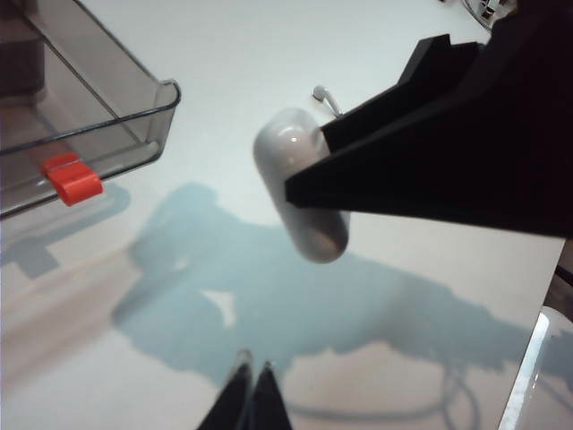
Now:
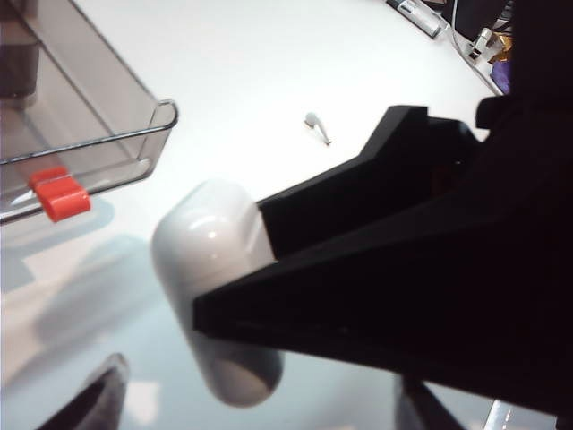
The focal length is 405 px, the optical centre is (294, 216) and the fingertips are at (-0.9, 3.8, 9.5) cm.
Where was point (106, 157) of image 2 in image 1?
[115, 142]
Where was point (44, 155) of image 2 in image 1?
[52, 141]
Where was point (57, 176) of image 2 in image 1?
[68, 161]
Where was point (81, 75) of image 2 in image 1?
[85, 65]
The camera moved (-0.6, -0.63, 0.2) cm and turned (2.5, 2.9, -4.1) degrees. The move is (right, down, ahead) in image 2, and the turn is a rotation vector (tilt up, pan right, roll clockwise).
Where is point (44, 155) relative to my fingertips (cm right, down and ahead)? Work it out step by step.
Same point in image 1: (52, 141)
Lens distortion: small
With the camera's turn undone = (52, 141) rotated by (-2.5, -2.9, 4.1) degrees = (31, 139)
Parallax in y = 139 - 155 = -16 px
Pixels from centre = 139 - 216 = -77 px
Depth = (focal length * move down - pixels from centre * move ahead) / parallax = (405 * (-0.63) - (-77) * 0.2) / (-16) = (-255.15 - (-15.4)) / (-16) = -239.75 / (-16) = 15.0 cm
Right of the camera = (x - centre x) * depth / focal length = (44 - 294) * 15.0 / 405 = -9.3 cm
Down from the camera = (y - centre y) * depth / focal length = (155 - 216) * 15.0 / 405 = -2.3 cm
Offset = (right, down, depth) - fingertips = (-9.3, -2.3, 15.0) - (-0.9, 3.8, 9.5) = (-8.4, -6.1, 5.5) cm
Is that point where the fingertips would close? no
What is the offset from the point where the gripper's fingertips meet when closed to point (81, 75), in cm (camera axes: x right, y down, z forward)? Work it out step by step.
Same point in image 1: (85, 65)
Lens distortion: small
With the camera's turn undone = (85, 65) rotated by (-2.5, -2.9, 4.1) degrees = (73, 66)
Parallax in y = 66 - 75 = -9 px, too small to triangulate
Depth: about 23.2 cm
Right of the camera: about -12.0 cm
Down from the camera: about -8.0 cm
Offset = (right, down, depth) - fingertips = (-12.0, -8.0, 23.2) - (-0.9, 3.8, 9.5) = (-11.1, -11.8, 13.7) cm
Is that point where the fingertips would close? no
